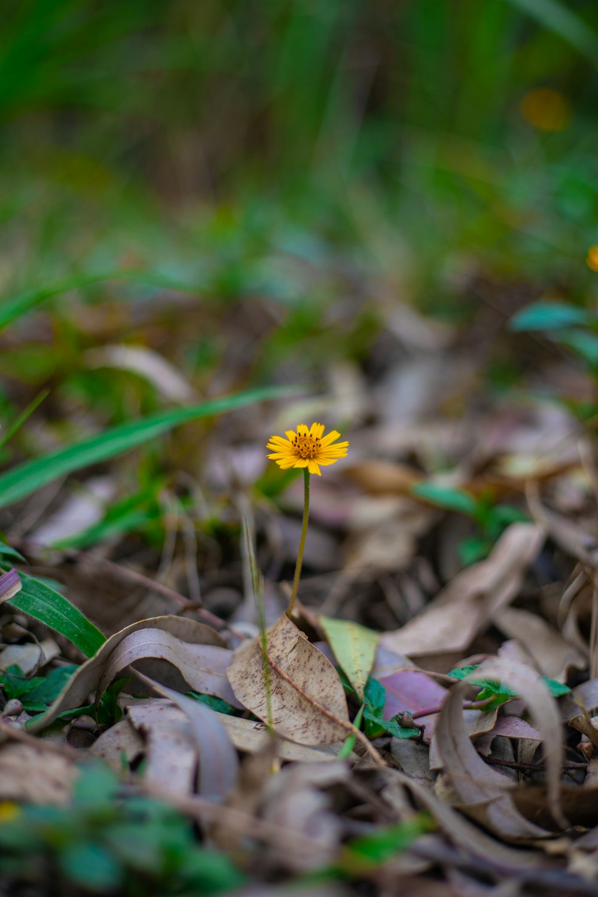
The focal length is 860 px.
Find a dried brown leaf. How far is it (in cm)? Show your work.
Location: (105, 652)
Edge pixels: (30, 726), (193, 620)
Size in the image = √((193 − 30)² + (726 − 620)²) = 194 px
Physical size ≈ 5.0 cm
Depth = focal length × physical size / size in the image = 860 × 5.0 / 194 = 22.2 cm
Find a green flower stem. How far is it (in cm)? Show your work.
Location: (301, 541)
Edge pixels: (289, 618), (308, 471)
Size in the image = √((308 − 289)² + (618 − 471)²) = 148 px
Physical size ≈ 3.9 cm
Depth = focal length × physical size / size in the image = 860 × 3.9 / 148 = 22.7 cm
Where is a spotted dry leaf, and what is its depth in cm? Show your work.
Location: (292, 686)
Edge pixels: (249, 641), (341, 738)
Size in the image = √((341 − 249)² + (738 − 641)²) = 134 px
Physical size ≈ 3.5 cm
Depth = focal length × physical size / size in the image = 860 × 3.5 / 134 = 22.5 cm
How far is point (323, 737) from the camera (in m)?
0.213
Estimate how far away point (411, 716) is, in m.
0.224
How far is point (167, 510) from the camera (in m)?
0.298
